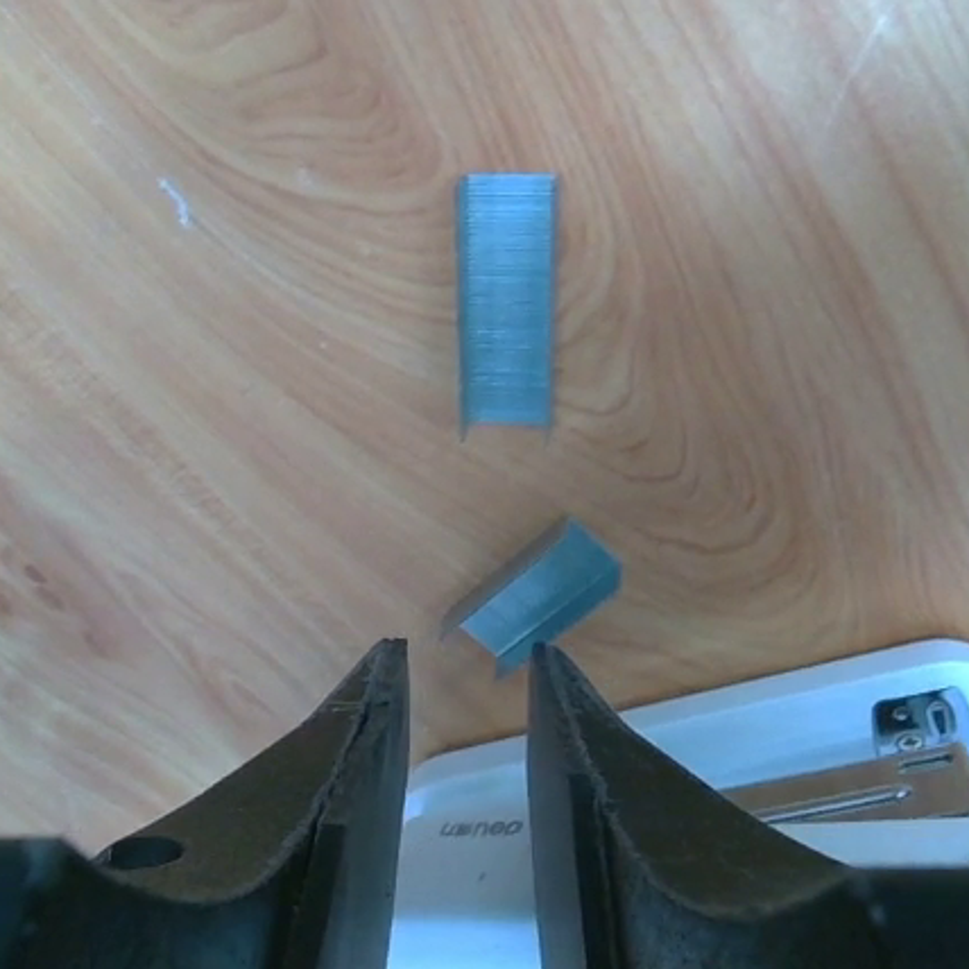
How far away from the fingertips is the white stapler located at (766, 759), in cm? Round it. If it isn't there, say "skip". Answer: 5 cm.
